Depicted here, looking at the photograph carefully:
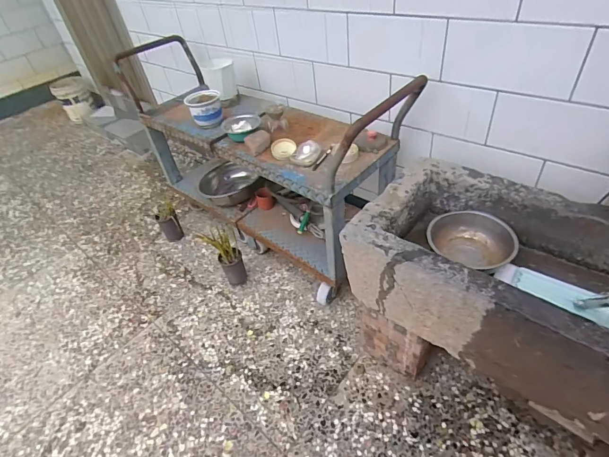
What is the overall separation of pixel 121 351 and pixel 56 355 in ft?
1.065

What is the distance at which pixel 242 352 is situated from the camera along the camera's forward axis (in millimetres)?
1579

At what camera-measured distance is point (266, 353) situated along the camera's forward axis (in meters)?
1.562

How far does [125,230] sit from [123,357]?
978 millimetres

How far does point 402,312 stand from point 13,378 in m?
1.722

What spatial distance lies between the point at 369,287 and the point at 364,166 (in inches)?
17.47

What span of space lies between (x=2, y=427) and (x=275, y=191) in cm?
152.2

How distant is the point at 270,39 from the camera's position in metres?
1.647

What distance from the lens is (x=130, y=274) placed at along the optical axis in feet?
6.658

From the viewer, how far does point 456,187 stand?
1186 millimetres

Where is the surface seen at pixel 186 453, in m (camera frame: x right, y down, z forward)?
(-0.429, 0.817, 1.303)

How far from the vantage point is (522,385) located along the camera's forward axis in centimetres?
100.3

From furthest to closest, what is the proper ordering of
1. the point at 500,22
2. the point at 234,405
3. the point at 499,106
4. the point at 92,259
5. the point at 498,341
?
1. the point at 92,259
2. the point at 234,405
3. the point at 499,106
4. the point at 500,22
5. the point at 498,341

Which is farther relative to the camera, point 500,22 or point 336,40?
point 336,40

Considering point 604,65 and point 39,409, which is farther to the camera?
point 39,409

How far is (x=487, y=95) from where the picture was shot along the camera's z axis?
119.4 centimetres

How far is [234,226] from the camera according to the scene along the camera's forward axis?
195.0cm

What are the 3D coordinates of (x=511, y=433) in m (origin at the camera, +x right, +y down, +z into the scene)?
(0.711, 0.703, 1.232)

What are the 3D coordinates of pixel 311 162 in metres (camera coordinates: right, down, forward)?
(0.026, -0.248, 1.342)

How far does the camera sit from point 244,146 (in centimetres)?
146.3

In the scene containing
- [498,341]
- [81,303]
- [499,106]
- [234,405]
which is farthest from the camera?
[81,303]

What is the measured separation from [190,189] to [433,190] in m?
1.406

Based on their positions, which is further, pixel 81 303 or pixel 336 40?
pixel 81 303
